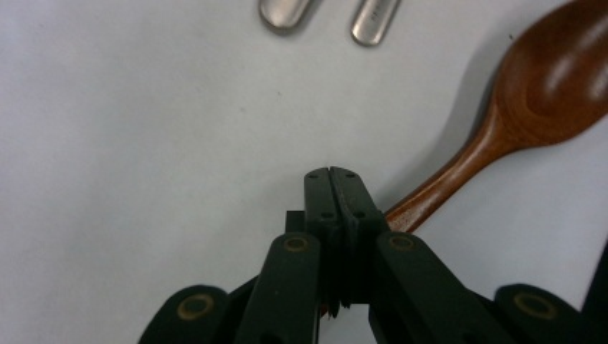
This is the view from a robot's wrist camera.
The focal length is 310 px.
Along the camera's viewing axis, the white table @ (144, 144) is 10.9 cm out.
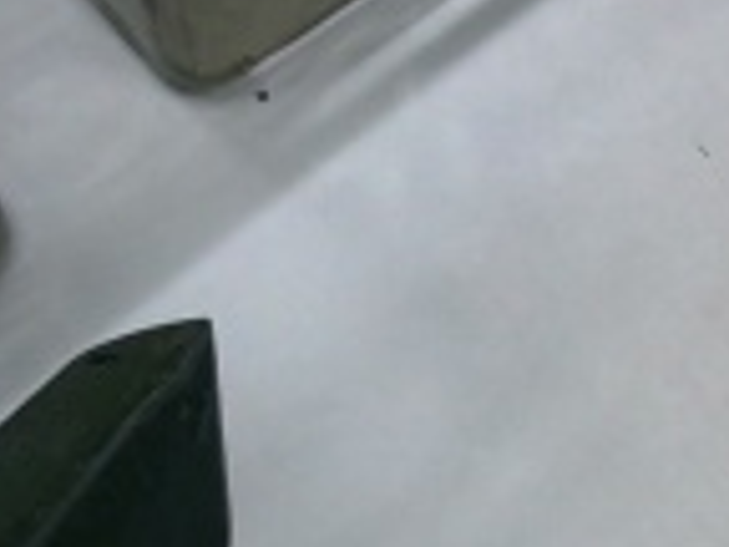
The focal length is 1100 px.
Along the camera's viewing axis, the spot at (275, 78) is 21.9 cm out.
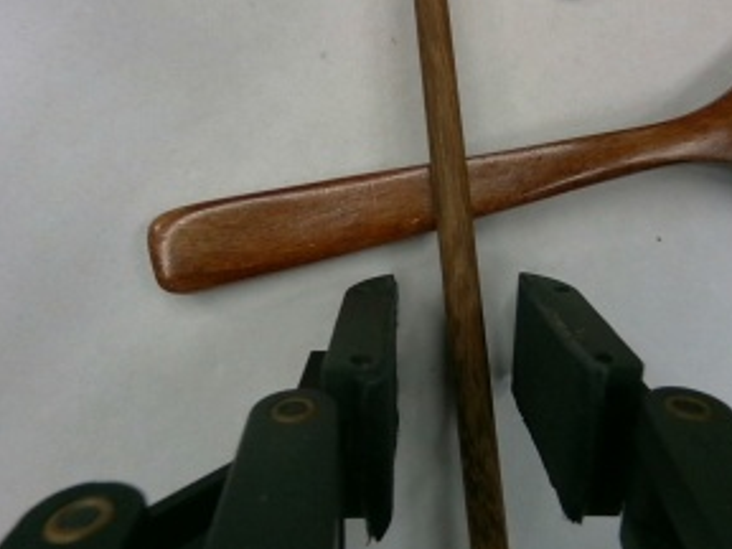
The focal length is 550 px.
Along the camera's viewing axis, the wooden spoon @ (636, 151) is 10.0 cm out.
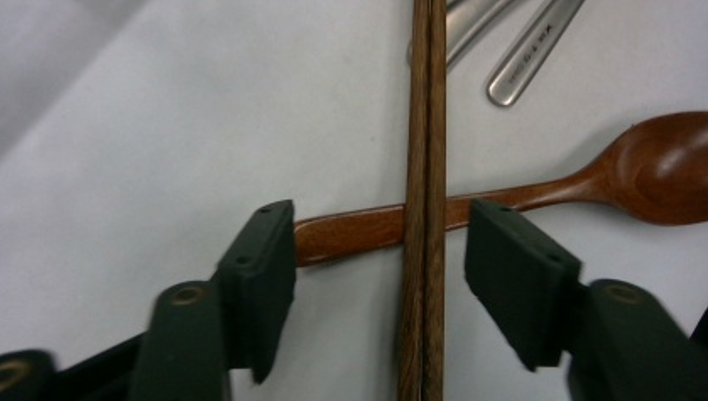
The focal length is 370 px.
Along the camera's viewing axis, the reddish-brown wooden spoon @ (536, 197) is 12.9 cm out.
